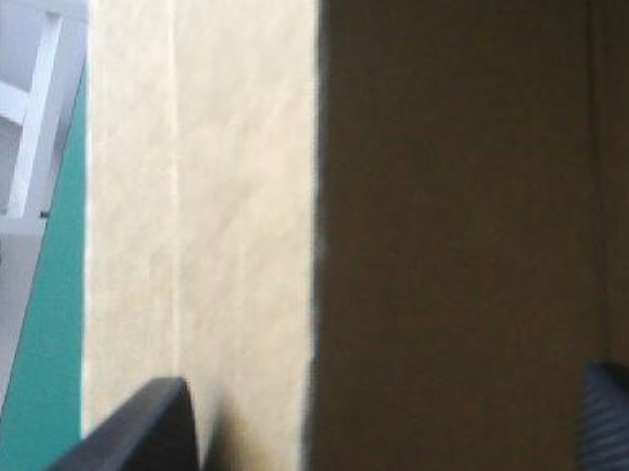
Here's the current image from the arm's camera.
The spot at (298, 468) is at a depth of 106mm.
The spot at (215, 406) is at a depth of 127mm.
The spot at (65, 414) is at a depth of 539mm.
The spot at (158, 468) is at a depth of 104mm.
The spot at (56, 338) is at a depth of 556mm.
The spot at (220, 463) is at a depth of 124mm.
